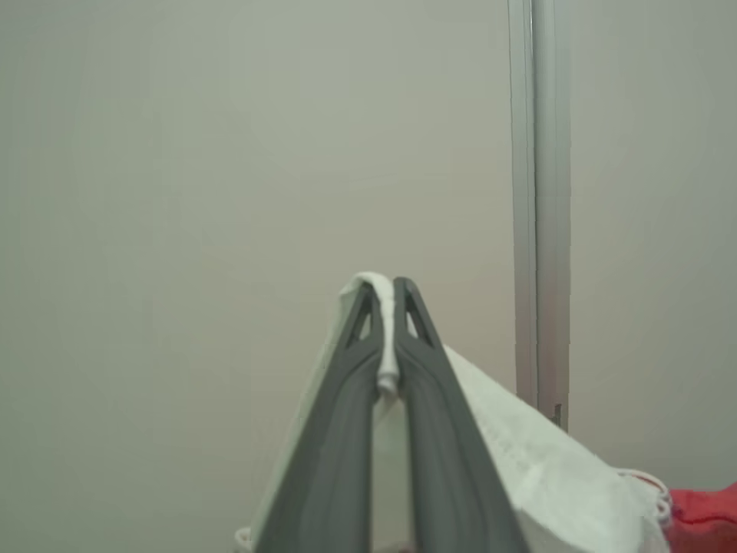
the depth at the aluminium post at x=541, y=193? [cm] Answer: 40.8 cm
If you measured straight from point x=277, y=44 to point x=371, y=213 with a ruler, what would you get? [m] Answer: 0.190 m
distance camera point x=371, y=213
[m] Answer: 0.386 m
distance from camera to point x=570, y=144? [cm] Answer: 40.2 cm
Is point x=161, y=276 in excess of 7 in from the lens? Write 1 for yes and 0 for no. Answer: 1
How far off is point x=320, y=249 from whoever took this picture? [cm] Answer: 38.0 cm
